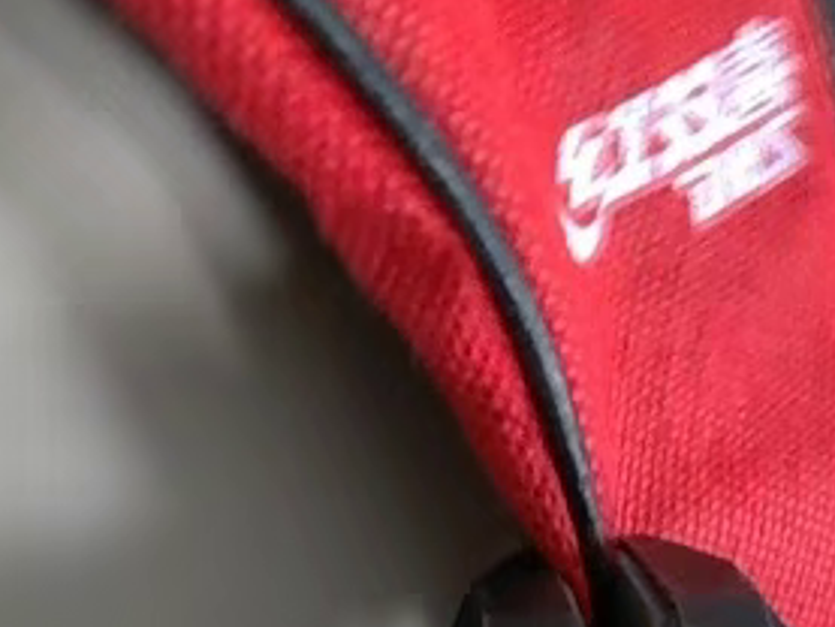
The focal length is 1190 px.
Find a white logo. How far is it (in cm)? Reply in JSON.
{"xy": [706, 134], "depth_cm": 12.6}
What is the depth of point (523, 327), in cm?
8.7
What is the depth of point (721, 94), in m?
0.128
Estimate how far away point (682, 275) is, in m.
0.121
